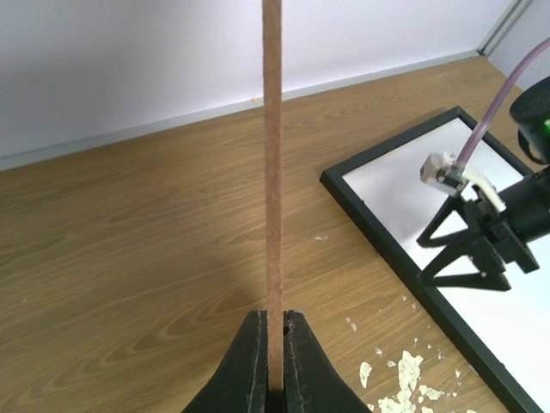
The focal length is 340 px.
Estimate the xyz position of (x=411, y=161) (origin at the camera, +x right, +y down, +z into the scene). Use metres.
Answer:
(0.228, -0.081, 0.558)

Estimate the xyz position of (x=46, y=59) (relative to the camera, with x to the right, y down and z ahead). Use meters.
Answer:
(-0.267, -0.177, 0.392)

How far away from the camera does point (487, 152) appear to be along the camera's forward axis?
1.983 feet

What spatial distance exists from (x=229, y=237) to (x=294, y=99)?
305 millimetres

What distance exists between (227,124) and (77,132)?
0.730ft

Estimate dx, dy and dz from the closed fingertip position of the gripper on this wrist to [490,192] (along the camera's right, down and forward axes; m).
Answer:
(0.211, -0.052, 0.231)

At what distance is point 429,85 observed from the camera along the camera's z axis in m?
0.707

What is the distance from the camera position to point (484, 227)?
0.313 meters

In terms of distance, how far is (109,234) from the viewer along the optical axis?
16.72 inches

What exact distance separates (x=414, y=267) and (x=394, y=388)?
0.499 feet

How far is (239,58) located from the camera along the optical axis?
522mm

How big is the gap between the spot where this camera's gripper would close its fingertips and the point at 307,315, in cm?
33.3

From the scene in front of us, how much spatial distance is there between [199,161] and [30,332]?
293 millimetres

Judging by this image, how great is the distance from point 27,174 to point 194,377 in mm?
348

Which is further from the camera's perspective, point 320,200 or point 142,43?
point 320,200

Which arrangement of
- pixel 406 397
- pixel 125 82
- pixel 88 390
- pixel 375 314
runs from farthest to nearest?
pixel 125 82 > pixel 375 314 > pixel 406 397 > pixel 88 390

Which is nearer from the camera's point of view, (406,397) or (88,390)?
(88,390)

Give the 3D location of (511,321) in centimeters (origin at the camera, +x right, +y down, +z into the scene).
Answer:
(31.4, 14.7, 44.0)

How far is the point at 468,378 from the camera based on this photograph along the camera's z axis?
1.321 ft

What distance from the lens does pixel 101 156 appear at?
48.4 centimetres

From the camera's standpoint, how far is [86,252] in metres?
0.408

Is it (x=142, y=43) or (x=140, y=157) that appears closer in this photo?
(x=142, y=43)

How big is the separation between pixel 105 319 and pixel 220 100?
0.382 meters

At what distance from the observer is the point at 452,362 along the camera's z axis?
41.0cm

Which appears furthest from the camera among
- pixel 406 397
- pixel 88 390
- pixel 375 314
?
pixel 375 314

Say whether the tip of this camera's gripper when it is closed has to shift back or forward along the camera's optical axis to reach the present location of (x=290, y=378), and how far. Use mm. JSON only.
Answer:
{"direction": "back", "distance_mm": 32}

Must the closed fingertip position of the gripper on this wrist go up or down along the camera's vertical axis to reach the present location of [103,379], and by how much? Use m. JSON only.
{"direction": "down", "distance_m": 0.141}
